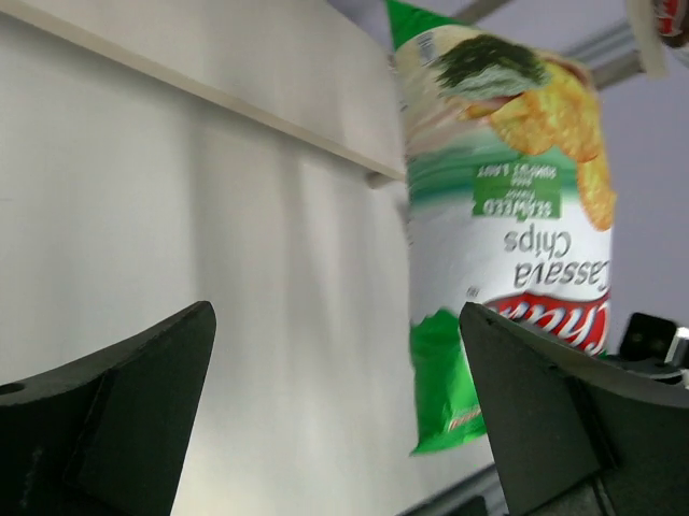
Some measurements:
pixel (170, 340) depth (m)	0.111
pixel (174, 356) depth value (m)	0.114
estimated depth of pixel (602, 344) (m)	0.258
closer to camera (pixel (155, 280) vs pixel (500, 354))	pixel (500, 354)
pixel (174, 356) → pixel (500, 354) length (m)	0.089
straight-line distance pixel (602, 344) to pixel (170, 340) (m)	0.254
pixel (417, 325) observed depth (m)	0.246
